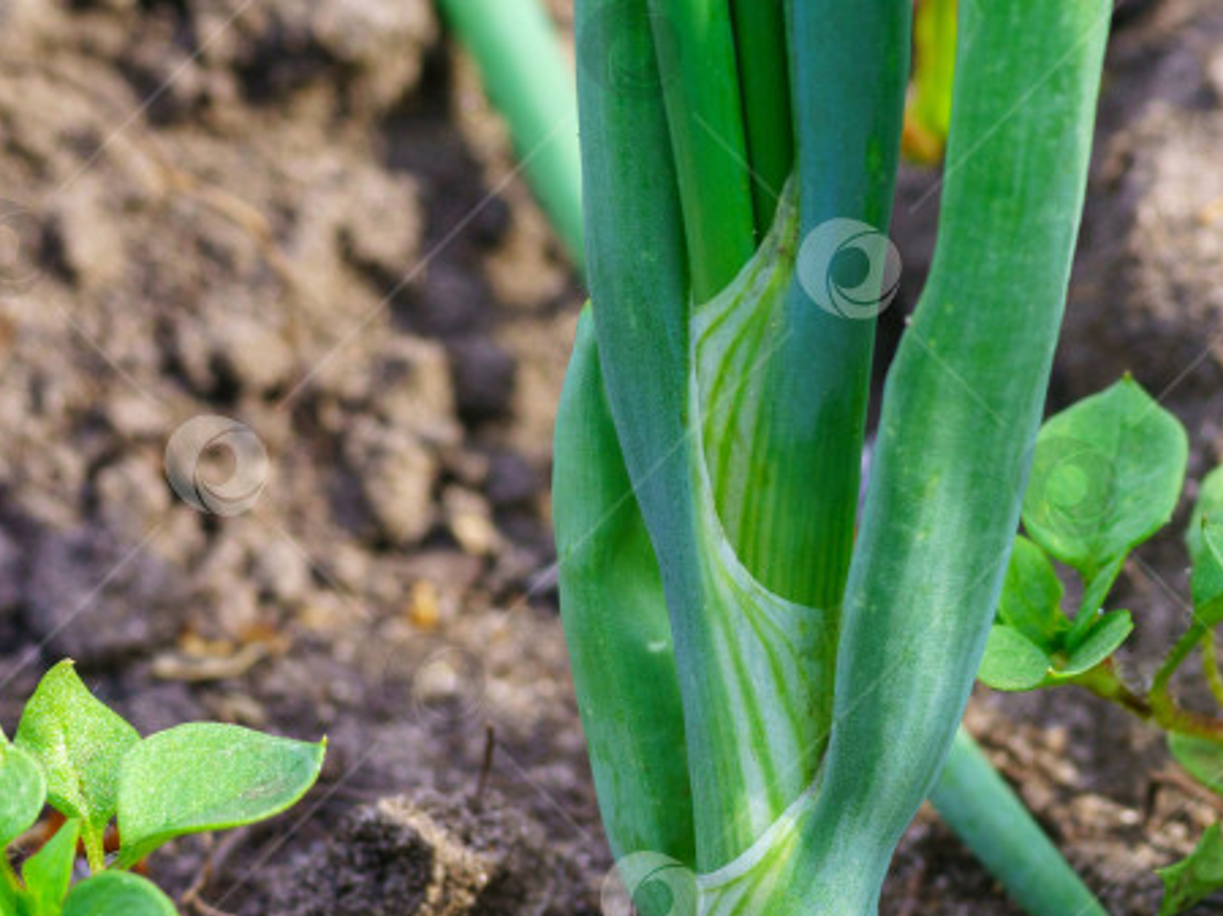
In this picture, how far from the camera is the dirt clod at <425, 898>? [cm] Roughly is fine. 25
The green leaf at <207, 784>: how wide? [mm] 8
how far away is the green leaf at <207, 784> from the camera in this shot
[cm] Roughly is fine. 21
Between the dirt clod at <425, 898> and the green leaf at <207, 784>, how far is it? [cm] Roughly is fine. 4
